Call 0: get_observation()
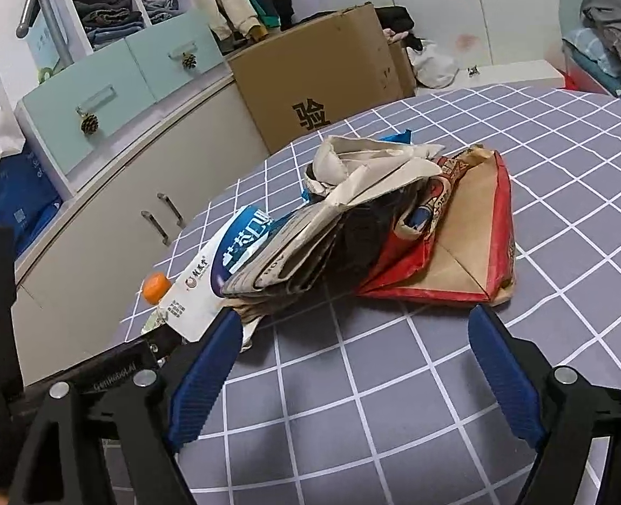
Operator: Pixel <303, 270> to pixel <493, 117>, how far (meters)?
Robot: Straight-line distance, pixel <303, 270> to pixel <493, 117>: 0.270 metres.
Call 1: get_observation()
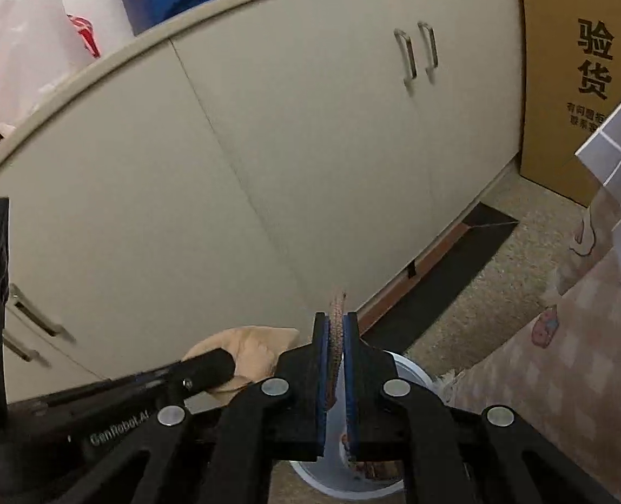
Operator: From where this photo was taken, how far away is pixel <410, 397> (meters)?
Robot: From the viewpoint of this photo, pixel <410, 397> is 0.072 metres away.
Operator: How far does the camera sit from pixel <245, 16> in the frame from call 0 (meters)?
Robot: In camera coordinates, pixel <245, 16> in the frame from call 0 has a depth of 0.977 metres.
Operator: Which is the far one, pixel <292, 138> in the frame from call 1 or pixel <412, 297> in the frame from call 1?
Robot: From the camera's viewpoint, the farther of pixel <292, 138> in the frame from call 1 and pixel <412, 297> in the frame from call 1 is pixel <412, 297> in the frame from call 1.
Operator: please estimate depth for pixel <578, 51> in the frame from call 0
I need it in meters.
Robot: Looking through the camera, pixel <578, 51> in the frame from call 0 is about 0.870 metres away.
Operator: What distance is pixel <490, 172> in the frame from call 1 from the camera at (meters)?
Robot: The distance from the camera to pixel <490, 172> in the frame from call 1 is 0.901 metres.
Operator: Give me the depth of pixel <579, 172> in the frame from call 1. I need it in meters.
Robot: Pixel <579, 172> in the frame from call 1 has a depth from the camera of 0.768 metres.
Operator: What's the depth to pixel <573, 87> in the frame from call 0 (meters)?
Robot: Looking through the camera, pixel <573, 87> in the frame from call 0 is about 0.924 metres away.
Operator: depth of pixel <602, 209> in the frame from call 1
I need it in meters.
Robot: As far as I can tell, pixel <602, 209> in the frame from call 1 is 0.183 metres from the camera.
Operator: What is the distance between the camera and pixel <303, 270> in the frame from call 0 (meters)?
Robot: The distance from the camera to pixel <303, 270> in the frame from call 0 is 0.139 metres.
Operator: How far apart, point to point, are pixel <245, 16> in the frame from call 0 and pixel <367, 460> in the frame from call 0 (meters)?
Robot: The real-world distance between pixel <245, 16> in the frame from call 0 and pixel <367, 460> in the frame from call 0 is approximately 1.300 metres.
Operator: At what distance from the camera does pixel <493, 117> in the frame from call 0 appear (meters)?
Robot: The picture puts pixel <493, 117> in the frame from call 0 at a depth of 0.277 metres.
